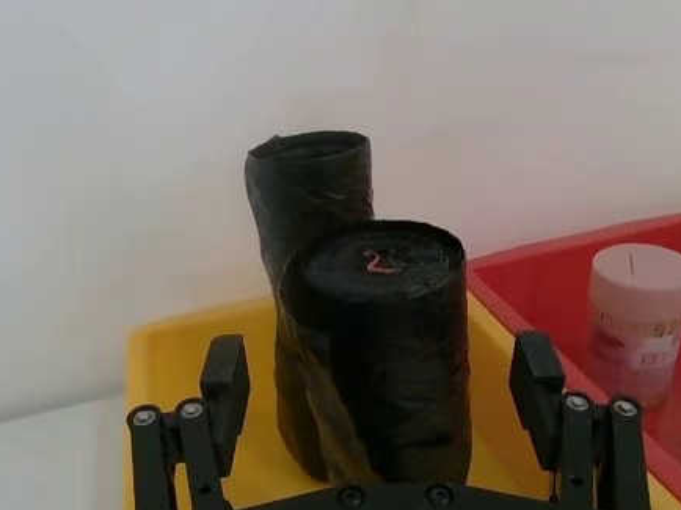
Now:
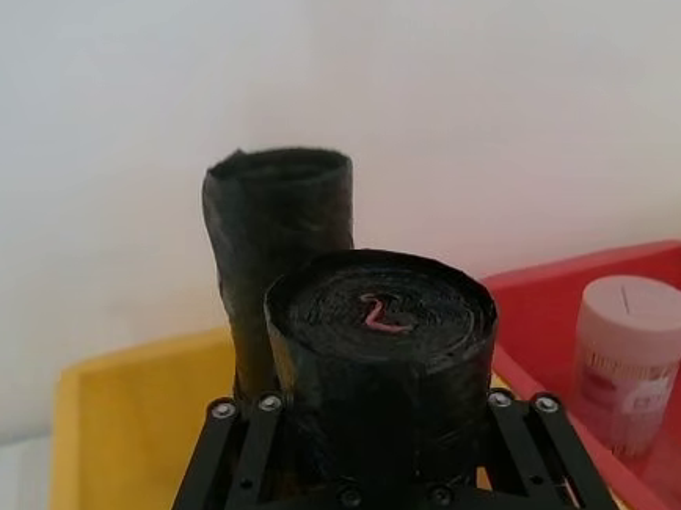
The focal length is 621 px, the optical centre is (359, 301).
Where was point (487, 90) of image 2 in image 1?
[503, 75]
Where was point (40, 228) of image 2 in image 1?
[107, 210]
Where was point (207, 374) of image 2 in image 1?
[253, 337]
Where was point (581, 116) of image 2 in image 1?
[596, 97]
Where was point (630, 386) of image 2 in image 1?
[636, 343]
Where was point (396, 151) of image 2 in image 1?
[419, 134]
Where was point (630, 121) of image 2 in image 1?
[645, 99]
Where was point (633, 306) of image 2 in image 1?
[638, 270]
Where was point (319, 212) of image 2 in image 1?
[342, 184]
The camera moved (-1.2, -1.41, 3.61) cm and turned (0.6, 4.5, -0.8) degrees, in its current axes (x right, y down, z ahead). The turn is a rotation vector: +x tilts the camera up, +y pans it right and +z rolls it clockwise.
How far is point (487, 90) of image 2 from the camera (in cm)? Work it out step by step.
Match in image 1: (503, 75)
Lens distortion: small
With the camera's turn undone = (503, 75) rotated by (-0.6, -4.5, 0.8) degrees = (455, 87)
Shift in x = 455 − 487 = -32 px
Pixels from centre = 455 − 359 = 96 px
Depth = (focal length × move right − pixels from centre × move ahead) ÷ shift = (621 × (-1.2) − 96 × 3.61) ÷ (-32) = (-745.2 − 346.56) ÷ (-32) = -1091.76 ÷ (-32) = 34.1 cm
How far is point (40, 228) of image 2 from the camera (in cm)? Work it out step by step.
Match in image 1: (107, 210)
Lens distortion: small
With the camera's turn undone = (107, 210) rotated by (-0.6, -4.5, 0.8) degrees = (50, 210)
Shift in y = 210 − 228 = -18 px
Pixels from centre = 210 − 301 = -91 px
Depth = (focal length × move down − pixels from centre × move ahead) ÷ shift = (621 × (-1.41) − (-91) × 3.61) ÷ (-18) = (-875.61 − (-328.51)) ÷ (-18) = -547.1 ÷ (-18) = 30.4 cm
